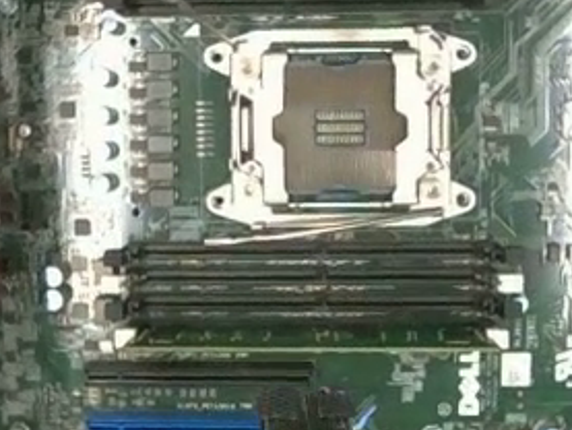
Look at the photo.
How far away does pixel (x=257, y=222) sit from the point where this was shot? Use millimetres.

315 mm

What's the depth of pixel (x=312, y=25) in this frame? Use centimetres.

30.9 cm

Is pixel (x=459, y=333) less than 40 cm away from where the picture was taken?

Yes

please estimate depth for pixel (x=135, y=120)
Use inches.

12.4 in

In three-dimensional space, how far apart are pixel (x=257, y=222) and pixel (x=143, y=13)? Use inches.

3.6 in

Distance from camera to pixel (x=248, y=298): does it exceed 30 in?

No

